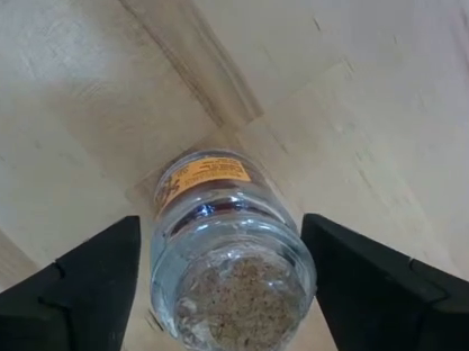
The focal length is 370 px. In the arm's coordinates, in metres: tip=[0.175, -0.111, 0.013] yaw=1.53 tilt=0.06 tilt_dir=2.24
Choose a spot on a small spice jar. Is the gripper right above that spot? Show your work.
Small spice jar: at (233, 263)
Where the gripper would land: (229, 233)
Error right in the image ≈ -0.004 m
Error up in the image ≈ 0.010 m, after correcting for the viewing angle (in raw pixels, the point is below the landing spot)
Image right, in the arm's axes = (cos(yaw), sin(yaw)) = (cos(1.53), sin(1.53)) = (0.041, 0.999)
Image up, in the arm's axes = (-sin(yaw), cos(yaw)) = (-0.999, 0.041)
Move = error right × image right + error up × image up = -0.004 × (0.041, 0.999) + 0.010 × (-0.999, 0.041) = (-0.010, -0.004) m
Target = tip + move = (0.175, -0.111) + (-0.010, -0.004) = (0.165, -0.115) m
Distance to move = √((-0.010)² + (-0.004)²) = 0.011 m
Lined up (within 0.02 m)? 0.011 < 0.02, so yes
